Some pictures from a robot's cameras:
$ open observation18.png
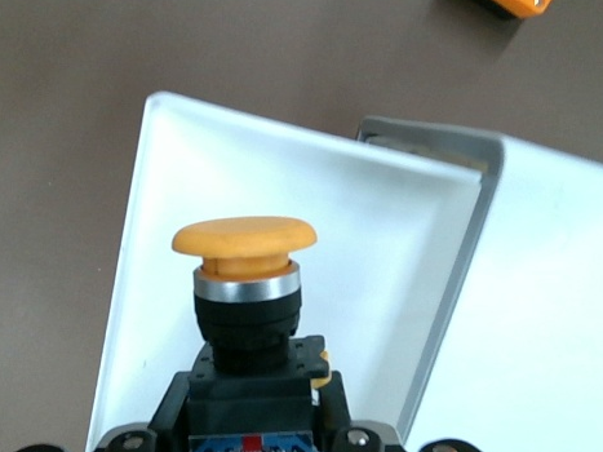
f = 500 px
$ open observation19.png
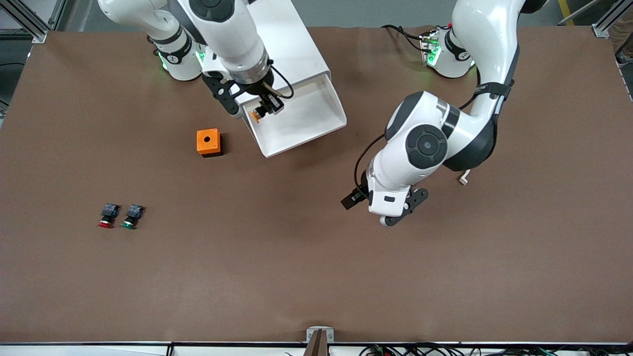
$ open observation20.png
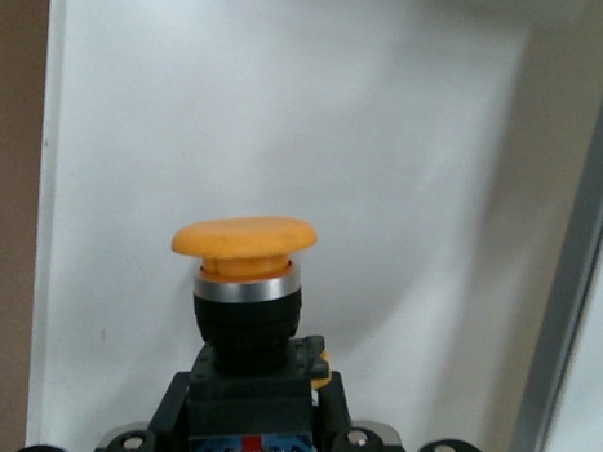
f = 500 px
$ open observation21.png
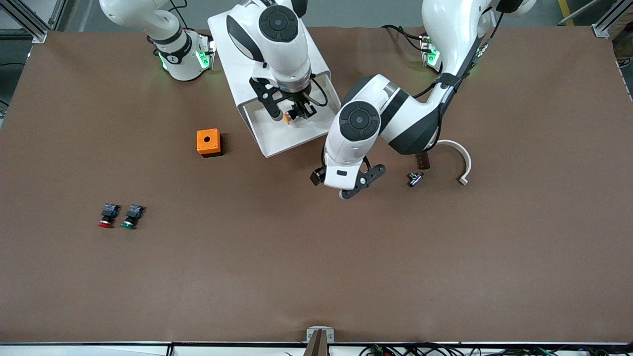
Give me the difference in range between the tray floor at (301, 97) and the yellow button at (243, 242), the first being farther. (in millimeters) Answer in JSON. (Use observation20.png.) {"answer_mm": 40}
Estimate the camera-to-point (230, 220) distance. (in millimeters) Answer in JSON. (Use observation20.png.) {"answer_mm": 151}
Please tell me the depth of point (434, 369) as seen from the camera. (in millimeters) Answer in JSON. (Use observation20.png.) {"answer_mm": 199}
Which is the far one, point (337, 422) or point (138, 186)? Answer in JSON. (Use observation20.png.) {"answer": "point (138, 186)"}
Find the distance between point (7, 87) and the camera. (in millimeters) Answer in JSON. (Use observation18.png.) {"answer_mm": 443}
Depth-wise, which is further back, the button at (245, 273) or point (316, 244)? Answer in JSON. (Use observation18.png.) {"answer": "point (316, 244)"}
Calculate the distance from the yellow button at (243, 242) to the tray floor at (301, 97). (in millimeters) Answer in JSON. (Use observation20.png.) {"answer_mm": 65}
